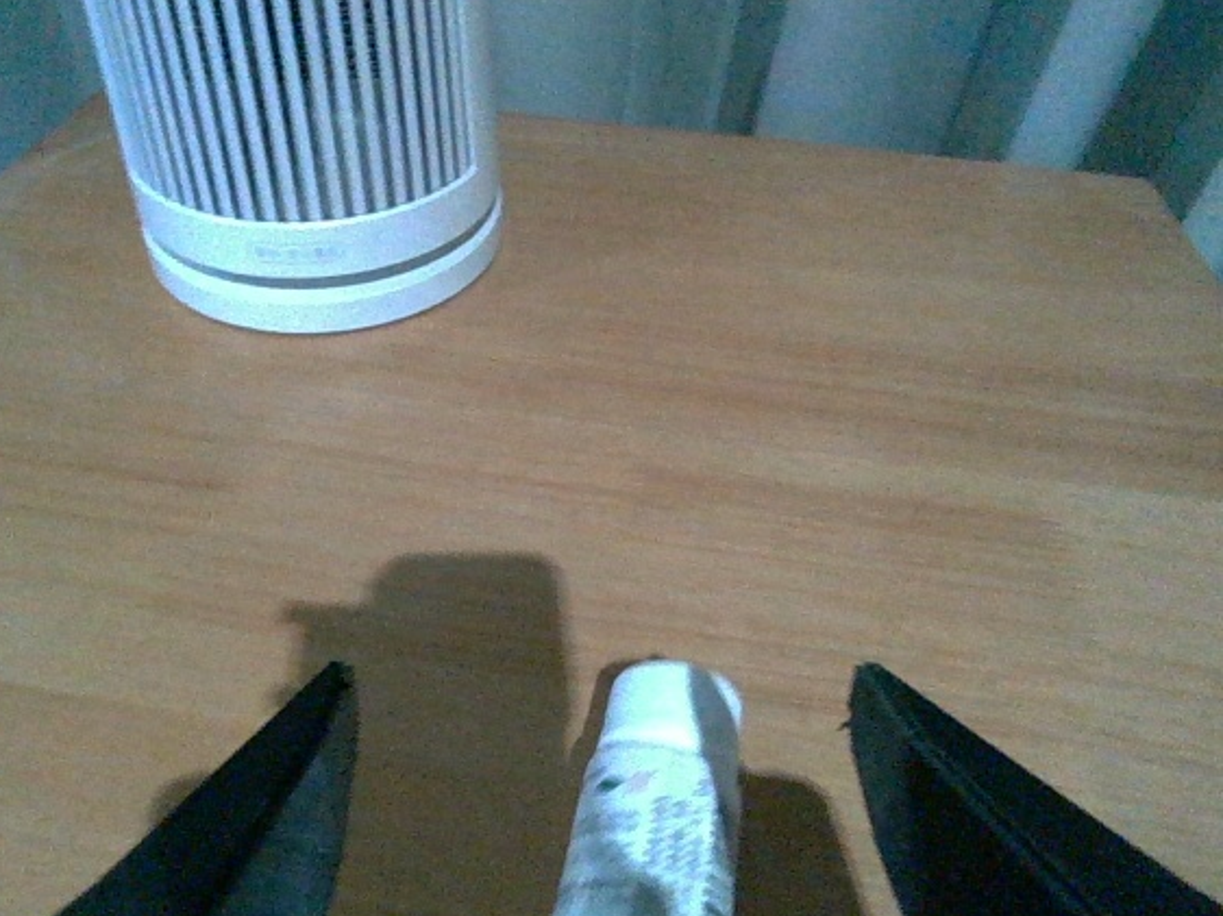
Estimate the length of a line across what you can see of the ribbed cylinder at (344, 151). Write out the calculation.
Physical size: about 11.3 cm
Edges: (120, 151), (497, 151)
Size in the image = 497 - 120 = 377 px
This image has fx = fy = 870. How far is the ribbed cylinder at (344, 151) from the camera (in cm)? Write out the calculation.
Depth = focal length * physical size / size in the image = 870 * 11.3 / 377 = 26.1 cm
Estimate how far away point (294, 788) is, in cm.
8.0
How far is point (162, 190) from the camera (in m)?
0.25
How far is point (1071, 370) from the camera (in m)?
0.26
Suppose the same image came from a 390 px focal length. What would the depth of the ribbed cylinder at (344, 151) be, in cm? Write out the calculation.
Depth = focal length * physical size / size in the image = 390 * 11.3 / 377 = 11.7 cm
